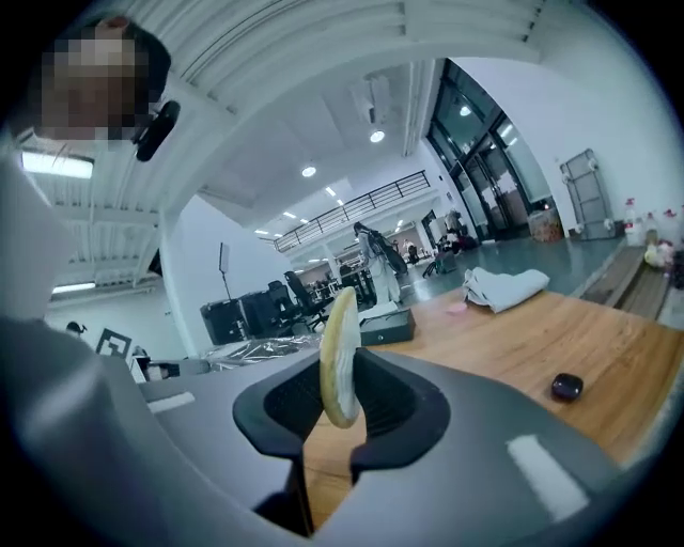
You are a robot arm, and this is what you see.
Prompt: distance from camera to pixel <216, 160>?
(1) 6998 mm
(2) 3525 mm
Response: (2) 3525 mm

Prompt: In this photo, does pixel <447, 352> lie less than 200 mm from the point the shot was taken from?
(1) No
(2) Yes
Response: (1) No

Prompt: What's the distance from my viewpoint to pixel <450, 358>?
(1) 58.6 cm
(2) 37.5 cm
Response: (2) 37.5 cm

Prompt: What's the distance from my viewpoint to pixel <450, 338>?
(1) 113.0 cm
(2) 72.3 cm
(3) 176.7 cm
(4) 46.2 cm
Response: (4) 46.2 cm

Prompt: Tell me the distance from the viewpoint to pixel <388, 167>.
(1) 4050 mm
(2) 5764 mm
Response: (2) 5764 mm

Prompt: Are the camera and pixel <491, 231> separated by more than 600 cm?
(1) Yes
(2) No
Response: (2) No

